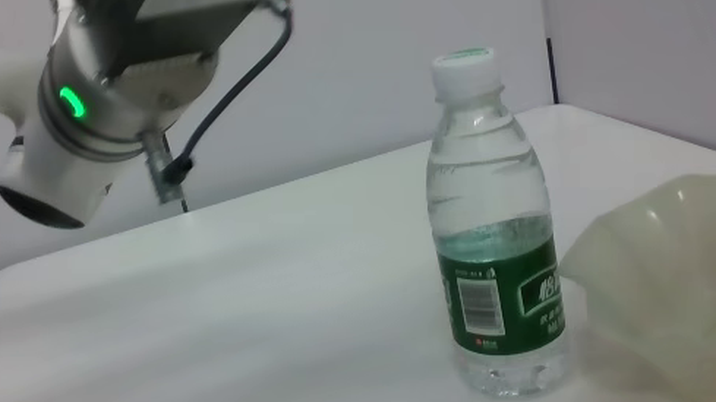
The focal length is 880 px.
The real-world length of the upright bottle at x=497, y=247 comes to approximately 177 mm.
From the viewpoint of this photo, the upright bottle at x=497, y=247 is 428 mm away.
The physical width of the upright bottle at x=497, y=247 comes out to 58 mm.
